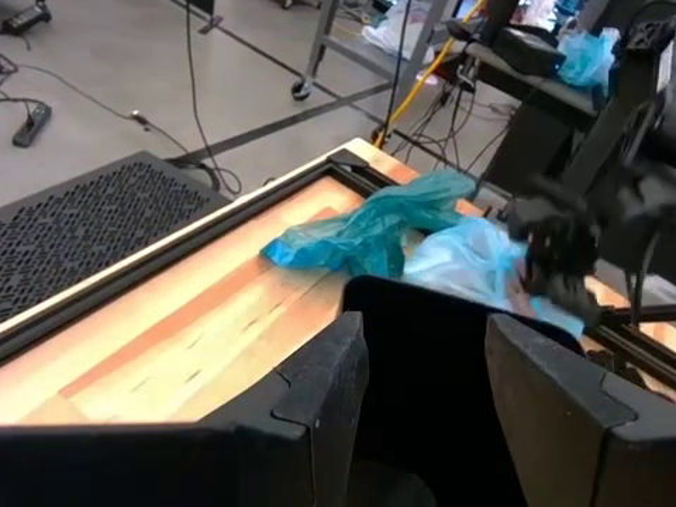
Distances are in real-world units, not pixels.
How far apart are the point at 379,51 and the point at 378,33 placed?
4.26 inches

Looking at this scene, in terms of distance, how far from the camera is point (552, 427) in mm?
70

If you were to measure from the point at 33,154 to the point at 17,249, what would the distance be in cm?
131.8

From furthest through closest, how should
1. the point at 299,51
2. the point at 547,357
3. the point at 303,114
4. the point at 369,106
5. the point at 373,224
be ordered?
the point at 299,51
the point at 369,106
the point at 303,114
the point at 373,224
the point at 547,357

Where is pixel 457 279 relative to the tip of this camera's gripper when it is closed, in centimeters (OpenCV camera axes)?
(13.6, 1.4, 48.3)

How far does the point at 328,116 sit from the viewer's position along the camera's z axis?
2820mm

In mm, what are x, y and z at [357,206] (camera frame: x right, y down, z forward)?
(35, -82, 797)

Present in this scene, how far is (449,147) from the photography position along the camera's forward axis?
281.7cm

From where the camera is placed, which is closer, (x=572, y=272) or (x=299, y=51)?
(x=572, y=272)

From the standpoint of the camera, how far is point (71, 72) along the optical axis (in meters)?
2.370

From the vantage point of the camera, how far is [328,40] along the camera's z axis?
2.636 meters

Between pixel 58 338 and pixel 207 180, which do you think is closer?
pixel 58 338

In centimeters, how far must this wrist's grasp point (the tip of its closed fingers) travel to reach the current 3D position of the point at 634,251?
35.5

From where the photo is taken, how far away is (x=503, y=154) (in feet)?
7.739

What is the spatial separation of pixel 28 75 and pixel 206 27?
4.511ft

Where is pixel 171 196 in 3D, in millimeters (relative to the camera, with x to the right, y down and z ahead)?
(-343, -118, 989)

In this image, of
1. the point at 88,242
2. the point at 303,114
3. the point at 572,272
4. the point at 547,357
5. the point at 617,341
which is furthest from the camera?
the point at 303,114

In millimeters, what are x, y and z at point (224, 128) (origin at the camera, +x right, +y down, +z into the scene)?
(-567, -633, 2392)

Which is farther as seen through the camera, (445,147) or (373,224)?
(445,147)

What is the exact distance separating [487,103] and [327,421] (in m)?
3.311

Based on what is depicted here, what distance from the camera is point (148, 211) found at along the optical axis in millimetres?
938

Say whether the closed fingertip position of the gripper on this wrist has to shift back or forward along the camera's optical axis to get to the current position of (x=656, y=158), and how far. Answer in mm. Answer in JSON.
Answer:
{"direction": "forward", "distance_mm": 276}

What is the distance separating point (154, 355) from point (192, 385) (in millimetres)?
52

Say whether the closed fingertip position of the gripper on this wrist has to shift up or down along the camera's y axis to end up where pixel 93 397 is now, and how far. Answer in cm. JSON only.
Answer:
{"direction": "down", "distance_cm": 11.3}

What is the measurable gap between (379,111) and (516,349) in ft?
10.396

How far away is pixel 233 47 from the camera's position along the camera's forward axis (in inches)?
124.78

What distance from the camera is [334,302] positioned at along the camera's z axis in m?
0.616
